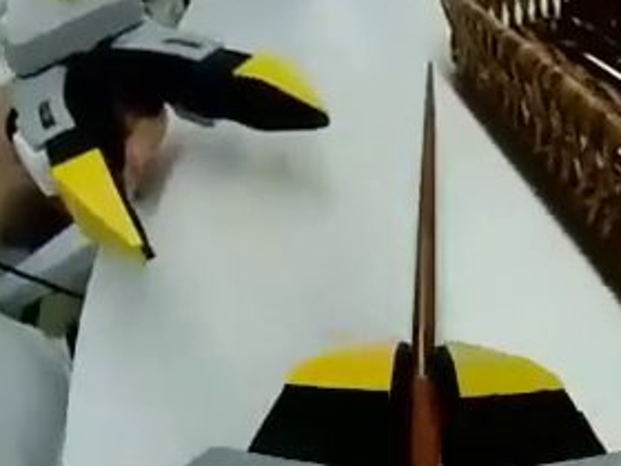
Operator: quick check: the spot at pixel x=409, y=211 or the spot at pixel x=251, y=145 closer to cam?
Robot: The spot at pixel x=409, y=211
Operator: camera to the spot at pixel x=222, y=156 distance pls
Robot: About 10.2 inches
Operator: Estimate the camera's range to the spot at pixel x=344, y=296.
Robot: About 6.6 inches
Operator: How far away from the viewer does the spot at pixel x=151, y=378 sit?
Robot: About 6.7 inches
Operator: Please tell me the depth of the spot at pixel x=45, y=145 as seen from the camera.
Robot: About 6.4 inches
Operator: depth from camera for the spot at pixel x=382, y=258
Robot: About 6.8 inches
